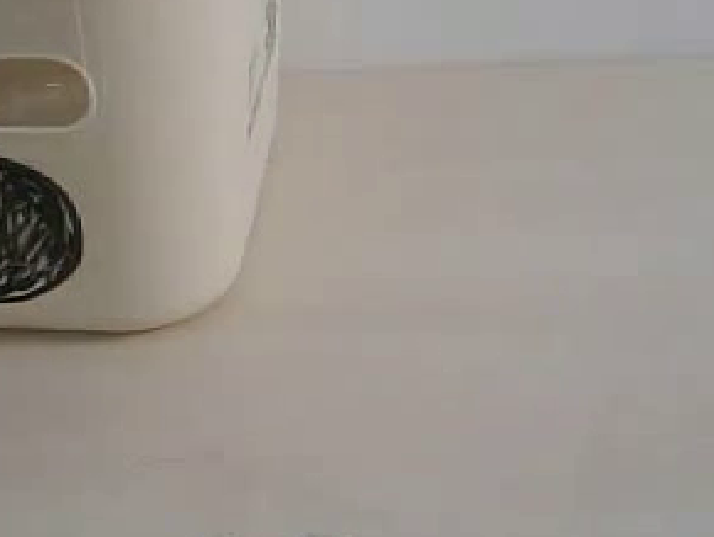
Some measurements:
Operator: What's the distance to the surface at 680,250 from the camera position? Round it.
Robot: 52 cm
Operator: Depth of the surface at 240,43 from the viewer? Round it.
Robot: 44 cm
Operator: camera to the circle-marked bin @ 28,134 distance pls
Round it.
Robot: 41 cm
